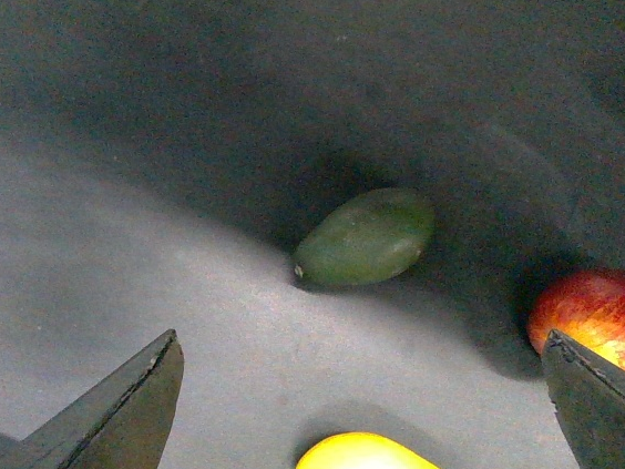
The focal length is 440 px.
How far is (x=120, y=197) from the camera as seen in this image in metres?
0.31

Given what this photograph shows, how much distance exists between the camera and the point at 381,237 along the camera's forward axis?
27.8 centimetres

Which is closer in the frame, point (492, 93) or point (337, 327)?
point (337, 327)

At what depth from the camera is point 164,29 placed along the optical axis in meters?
0.36

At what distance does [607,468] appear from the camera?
7.9 cm

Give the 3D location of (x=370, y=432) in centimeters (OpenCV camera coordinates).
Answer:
(3.8, 12.9, 28.4)

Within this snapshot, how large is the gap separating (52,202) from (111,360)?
118mm

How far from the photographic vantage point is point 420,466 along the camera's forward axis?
0.814ft

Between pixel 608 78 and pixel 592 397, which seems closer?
pixel 592 397

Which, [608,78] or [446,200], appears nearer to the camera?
[446,200]

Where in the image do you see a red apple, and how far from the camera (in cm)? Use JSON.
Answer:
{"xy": [598, 322], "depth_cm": 26.2}

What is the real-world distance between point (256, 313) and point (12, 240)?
170 mm

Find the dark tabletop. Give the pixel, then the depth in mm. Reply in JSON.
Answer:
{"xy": [129, 247], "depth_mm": 301}

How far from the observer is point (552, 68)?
0.40 metres

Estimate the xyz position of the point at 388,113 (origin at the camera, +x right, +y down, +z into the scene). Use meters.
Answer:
(0.062, -0.099, 0.361)

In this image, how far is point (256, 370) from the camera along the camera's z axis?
0.937ft

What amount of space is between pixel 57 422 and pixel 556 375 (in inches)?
3.79

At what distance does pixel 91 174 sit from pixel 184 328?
13.1 centimetres

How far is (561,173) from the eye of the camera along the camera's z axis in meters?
0.36
